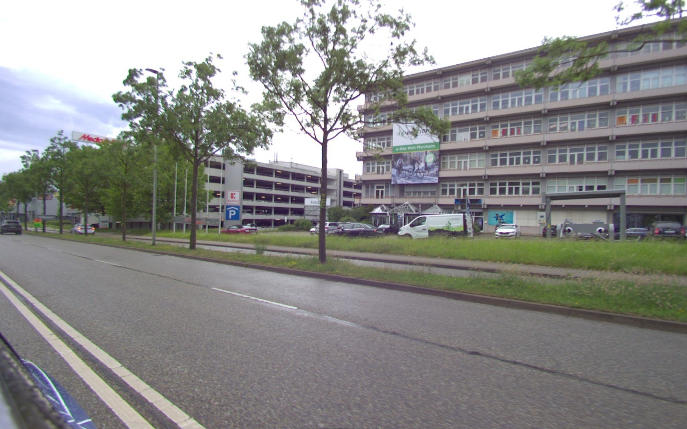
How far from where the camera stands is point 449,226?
22699 millimetres

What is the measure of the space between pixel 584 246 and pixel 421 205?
4305 centimetres

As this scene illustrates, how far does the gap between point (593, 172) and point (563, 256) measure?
133 ft

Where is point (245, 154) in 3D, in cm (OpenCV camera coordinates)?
(-574, -356, 2221)

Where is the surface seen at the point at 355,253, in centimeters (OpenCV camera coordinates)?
(95, 220, 2004)

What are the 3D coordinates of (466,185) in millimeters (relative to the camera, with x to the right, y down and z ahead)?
(20145, -4227, 56046)

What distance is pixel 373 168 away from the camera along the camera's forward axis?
6588cm

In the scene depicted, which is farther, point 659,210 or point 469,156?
point 469,156

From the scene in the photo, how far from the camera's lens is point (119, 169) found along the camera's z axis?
79.3 feet

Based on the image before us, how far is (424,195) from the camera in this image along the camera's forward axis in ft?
196

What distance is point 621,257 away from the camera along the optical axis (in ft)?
42.0

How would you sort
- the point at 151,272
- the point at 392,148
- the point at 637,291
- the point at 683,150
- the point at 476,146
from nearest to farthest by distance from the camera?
the point at 637,291, the point at 151,272, the point at 683,150, the point at 476,146, the point at 392,148

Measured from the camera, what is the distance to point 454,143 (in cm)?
5696

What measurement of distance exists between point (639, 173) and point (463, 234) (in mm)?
36678

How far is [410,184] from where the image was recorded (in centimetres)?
5979

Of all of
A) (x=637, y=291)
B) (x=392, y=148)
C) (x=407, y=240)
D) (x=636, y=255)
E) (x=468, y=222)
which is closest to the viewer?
(x=637, y=291)

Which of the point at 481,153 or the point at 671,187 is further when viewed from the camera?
the point at 481,153

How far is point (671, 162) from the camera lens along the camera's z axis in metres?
41.3

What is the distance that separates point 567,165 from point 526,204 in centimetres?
708

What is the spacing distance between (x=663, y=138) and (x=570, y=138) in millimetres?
9442

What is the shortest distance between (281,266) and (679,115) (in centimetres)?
5317

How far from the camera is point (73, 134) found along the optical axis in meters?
63.6

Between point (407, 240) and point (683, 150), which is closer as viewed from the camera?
point (407, 240)
